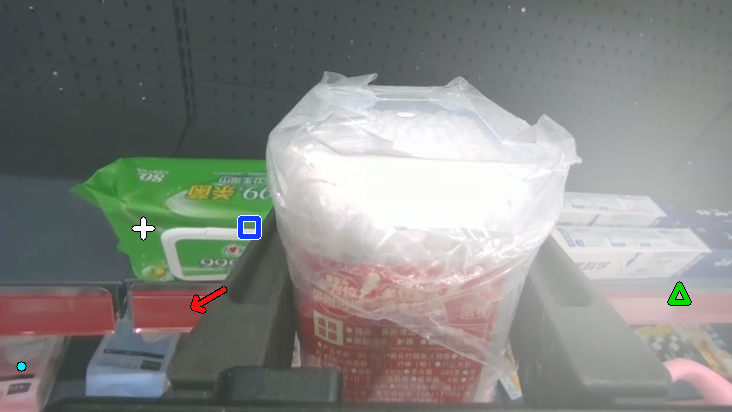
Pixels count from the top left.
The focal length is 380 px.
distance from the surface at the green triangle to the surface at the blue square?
Approx. 47.3 cm

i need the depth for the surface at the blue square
Approx. 24.3 cm

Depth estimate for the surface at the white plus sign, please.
Approx. 24.0 cm

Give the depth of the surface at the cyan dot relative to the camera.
Approx. 57.9 cm

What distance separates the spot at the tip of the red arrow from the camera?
Approx. 28.8 cm

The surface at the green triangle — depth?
Approx. 41.9 cm

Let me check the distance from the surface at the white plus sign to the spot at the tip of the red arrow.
Approx. 7.9 cm

